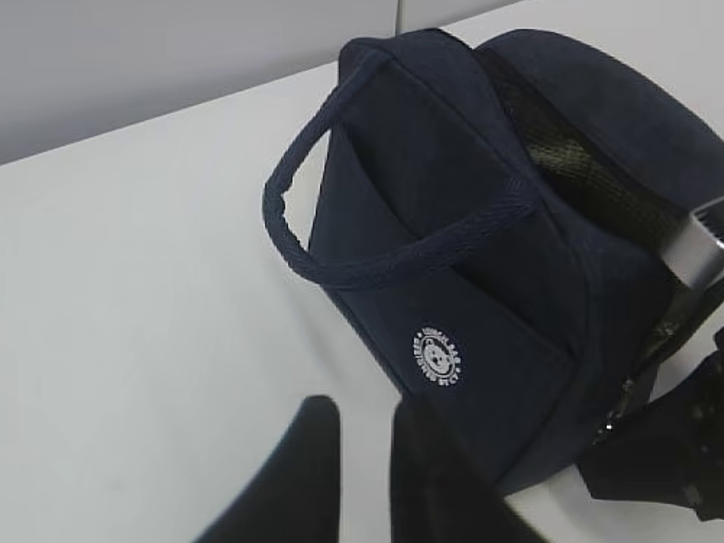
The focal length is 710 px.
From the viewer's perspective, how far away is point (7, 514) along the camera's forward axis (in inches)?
15.68

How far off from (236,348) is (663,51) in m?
0.501

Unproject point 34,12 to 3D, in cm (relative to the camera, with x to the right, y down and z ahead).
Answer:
(-24.1, -19.1, 52.3)

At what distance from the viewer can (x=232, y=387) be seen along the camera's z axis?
1.474 ft

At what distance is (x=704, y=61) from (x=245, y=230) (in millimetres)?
464

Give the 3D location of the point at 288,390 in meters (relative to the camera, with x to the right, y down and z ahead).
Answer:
(-0.046, 0.075, 0.449)

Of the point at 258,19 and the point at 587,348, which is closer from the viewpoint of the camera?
the point at 587,348

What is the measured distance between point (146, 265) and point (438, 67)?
283mm

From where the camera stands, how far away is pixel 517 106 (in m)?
0.318

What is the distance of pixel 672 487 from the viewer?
0.311 meters

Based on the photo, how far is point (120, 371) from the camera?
45.5cm

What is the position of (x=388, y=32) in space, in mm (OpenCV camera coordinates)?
(27, -246, 730)

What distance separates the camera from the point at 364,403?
17.46 inches

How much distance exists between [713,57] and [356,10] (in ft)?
1.115

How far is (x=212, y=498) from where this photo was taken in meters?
0.406

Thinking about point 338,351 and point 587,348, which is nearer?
point 587,348

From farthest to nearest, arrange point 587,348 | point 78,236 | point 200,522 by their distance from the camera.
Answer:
point 78,236 > point 200,522 > point 587,348

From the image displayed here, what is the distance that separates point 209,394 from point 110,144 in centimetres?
25.8

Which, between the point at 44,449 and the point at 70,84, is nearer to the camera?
the point at 44,449

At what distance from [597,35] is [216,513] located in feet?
1.858

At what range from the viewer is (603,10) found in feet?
2.393

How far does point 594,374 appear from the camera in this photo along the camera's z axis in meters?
0.290

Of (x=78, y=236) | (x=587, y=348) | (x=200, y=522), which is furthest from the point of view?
(x=78, y=236)
